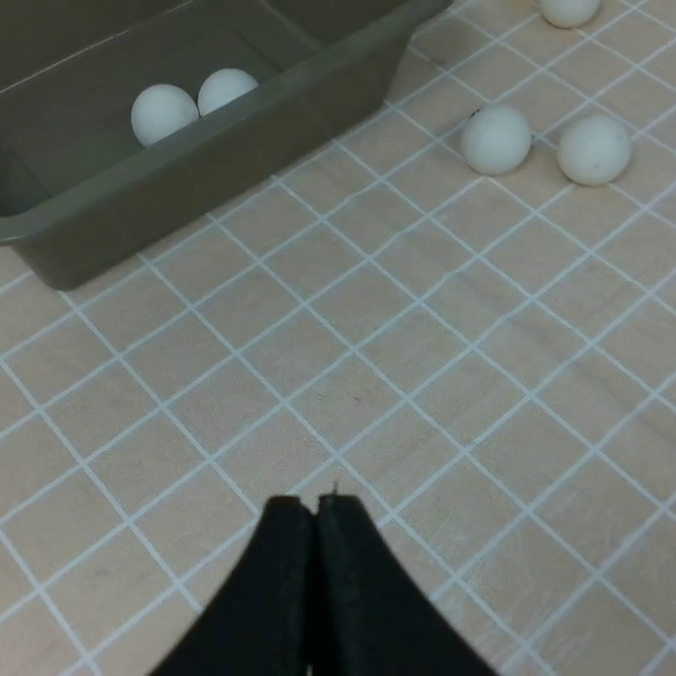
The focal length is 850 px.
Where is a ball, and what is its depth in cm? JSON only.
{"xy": [594, 142], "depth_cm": 47.8}
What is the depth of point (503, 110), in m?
0.485
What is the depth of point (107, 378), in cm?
43.6
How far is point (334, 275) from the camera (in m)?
0.469
